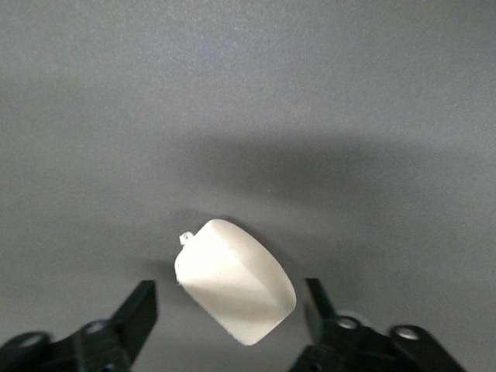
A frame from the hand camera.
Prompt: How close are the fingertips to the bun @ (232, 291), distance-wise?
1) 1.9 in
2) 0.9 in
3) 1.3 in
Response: 2) 0.9 in

